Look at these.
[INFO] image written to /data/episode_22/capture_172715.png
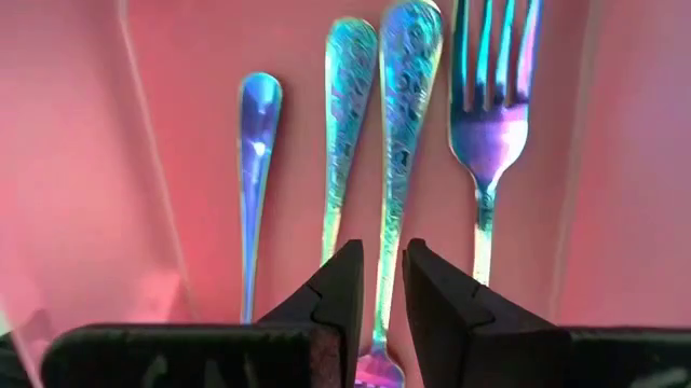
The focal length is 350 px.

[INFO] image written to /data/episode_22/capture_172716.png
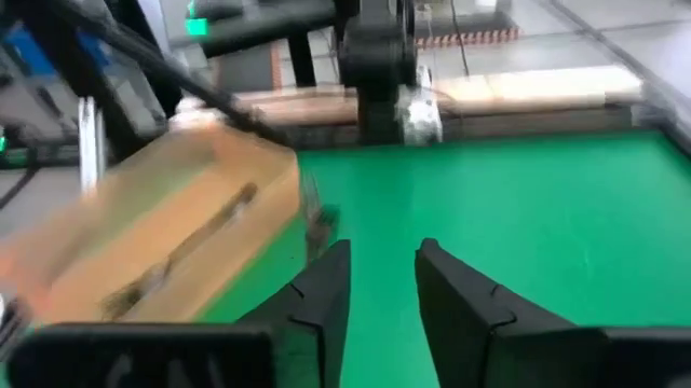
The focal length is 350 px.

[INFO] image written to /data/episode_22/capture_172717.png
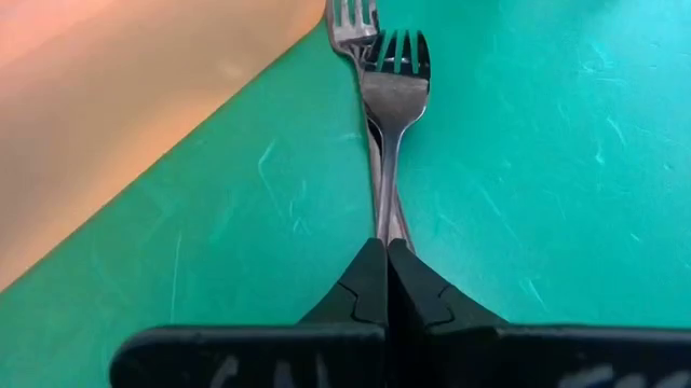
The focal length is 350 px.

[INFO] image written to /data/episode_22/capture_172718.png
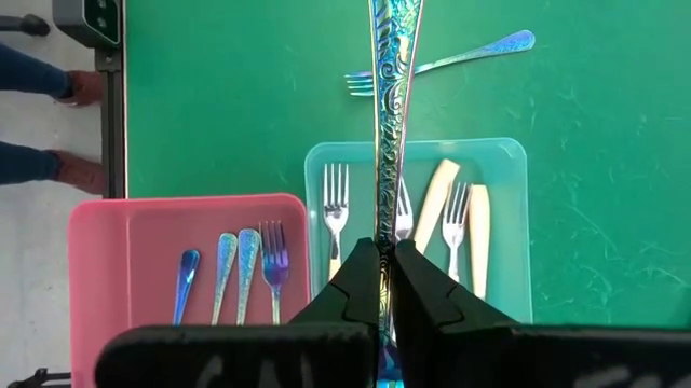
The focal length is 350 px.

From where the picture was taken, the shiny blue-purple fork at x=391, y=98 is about 3.6 inches away.
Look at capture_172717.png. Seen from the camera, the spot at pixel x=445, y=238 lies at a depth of 4.1 inches.
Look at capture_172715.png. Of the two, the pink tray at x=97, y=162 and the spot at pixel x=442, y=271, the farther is the pink tray at x=97, y=162.
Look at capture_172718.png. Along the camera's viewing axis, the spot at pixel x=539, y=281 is 14.1 inches out.
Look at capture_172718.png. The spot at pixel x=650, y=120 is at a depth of 14.6 inches.
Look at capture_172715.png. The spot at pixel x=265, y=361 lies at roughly 1.4 inches from the camera.
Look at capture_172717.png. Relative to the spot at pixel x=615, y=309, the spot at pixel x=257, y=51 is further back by 1.3 inches.
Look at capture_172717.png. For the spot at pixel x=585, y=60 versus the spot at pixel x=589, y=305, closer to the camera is the spot at pixel x=589, y=305.
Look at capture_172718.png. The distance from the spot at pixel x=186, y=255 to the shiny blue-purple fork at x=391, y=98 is 12.1 inches.
